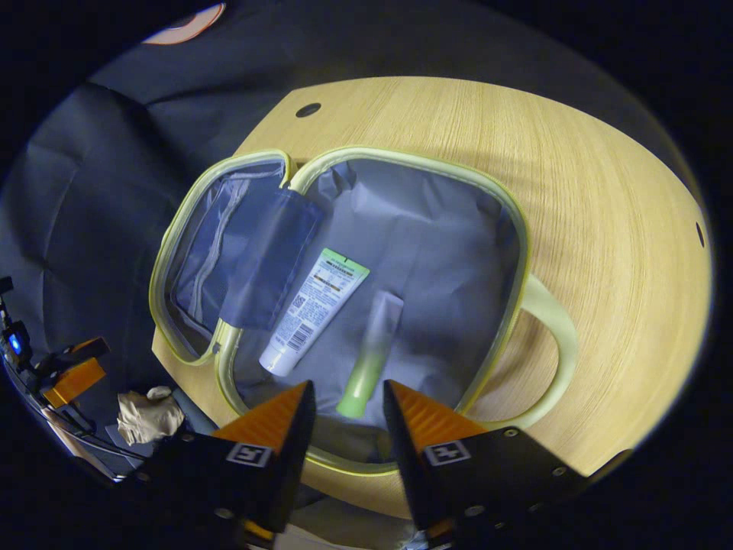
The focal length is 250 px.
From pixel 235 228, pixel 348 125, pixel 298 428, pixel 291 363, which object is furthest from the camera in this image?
pixel 348 125

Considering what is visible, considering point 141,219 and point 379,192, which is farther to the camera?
point 141,219

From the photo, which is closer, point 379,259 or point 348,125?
point 379,259

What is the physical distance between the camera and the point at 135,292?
499 millimetres

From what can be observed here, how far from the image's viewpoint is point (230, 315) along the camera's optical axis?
7.78 inches

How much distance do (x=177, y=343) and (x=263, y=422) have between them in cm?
22.5

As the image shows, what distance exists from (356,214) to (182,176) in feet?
2.113

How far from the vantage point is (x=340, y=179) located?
9.35 inches

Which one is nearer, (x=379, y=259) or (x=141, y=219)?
(x=379, y=259)

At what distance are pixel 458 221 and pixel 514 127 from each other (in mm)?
228

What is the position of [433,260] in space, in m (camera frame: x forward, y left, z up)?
(0.225, -0.063, 0.015)

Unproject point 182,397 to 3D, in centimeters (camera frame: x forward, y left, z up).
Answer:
(54.2, 59.8, -46.3)

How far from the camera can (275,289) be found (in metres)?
0.232

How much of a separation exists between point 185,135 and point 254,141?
0.760 feet

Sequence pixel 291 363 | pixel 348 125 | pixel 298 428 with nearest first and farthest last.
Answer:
pixel 298 428 → pixel 291 363 → pixel 348 125

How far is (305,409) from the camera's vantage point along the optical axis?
4.14 inches

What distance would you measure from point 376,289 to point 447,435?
0.571ft

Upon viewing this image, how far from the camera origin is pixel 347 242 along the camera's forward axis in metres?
0.256

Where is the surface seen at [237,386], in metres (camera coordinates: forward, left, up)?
(0.196, 0.126, -0.127)

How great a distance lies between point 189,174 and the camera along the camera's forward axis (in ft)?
1.727

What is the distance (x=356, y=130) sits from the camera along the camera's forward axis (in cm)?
32.0

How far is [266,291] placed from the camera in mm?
223

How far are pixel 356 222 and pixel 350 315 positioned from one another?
0.111m
